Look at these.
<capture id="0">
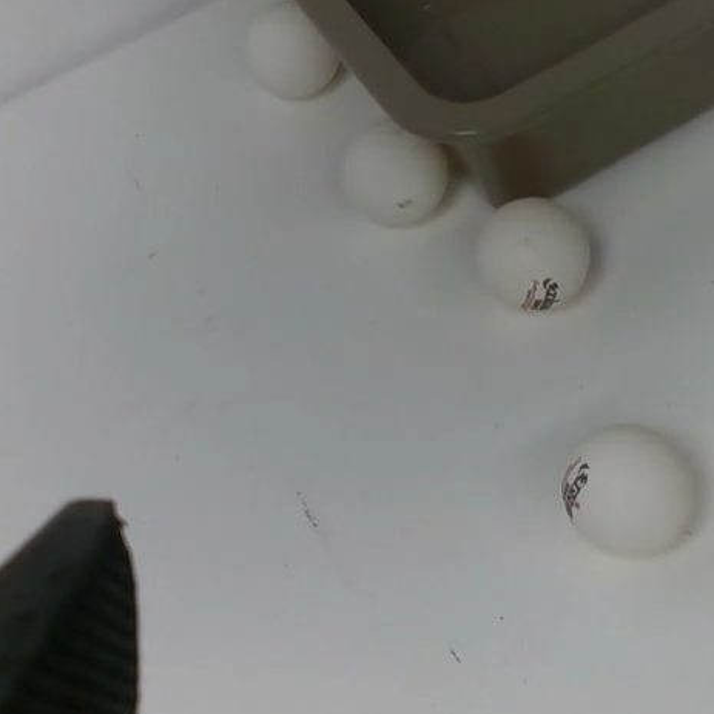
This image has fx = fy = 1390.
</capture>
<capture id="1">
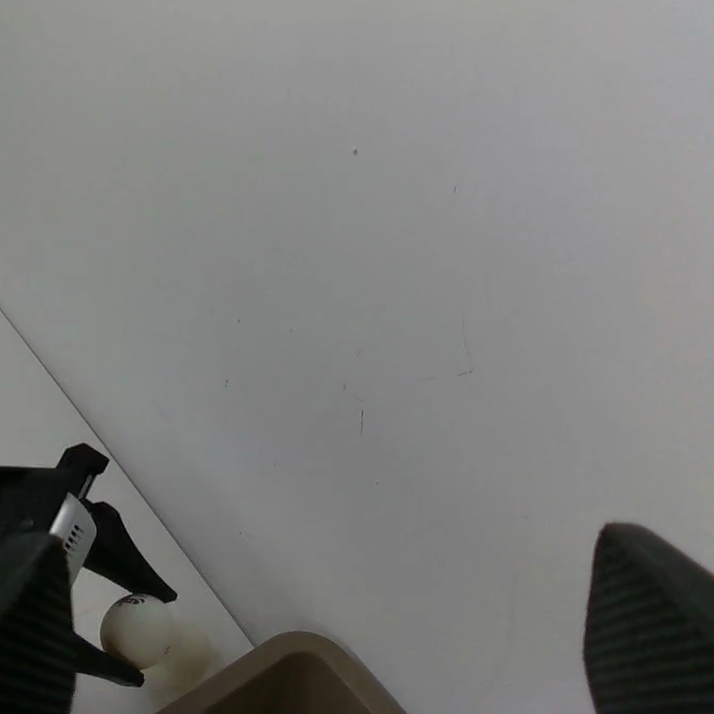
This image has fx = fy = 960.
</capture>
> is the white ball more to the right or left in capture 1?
left
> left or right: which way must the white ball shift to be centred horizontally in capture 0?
left
